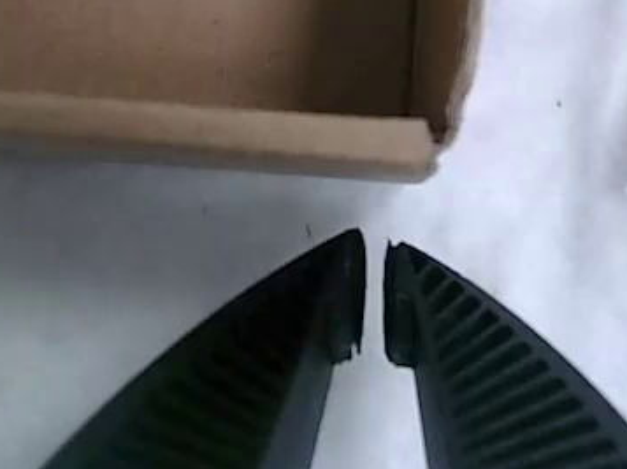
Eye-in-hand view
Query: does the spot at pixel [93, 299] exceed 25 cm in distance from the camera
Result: no
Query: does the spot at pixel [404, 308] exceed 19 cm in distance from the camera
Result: no
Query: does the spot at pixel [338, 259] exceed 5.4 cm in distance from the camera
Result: yes
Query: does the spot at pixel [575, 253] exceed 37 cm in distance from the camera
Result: no
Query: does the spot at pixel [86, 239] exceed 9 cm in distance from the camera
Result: yes
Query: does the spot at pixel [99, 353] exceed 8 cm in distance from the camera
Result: yes
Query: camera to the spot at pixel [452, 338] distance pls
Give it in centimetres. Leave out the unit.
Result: 11.3
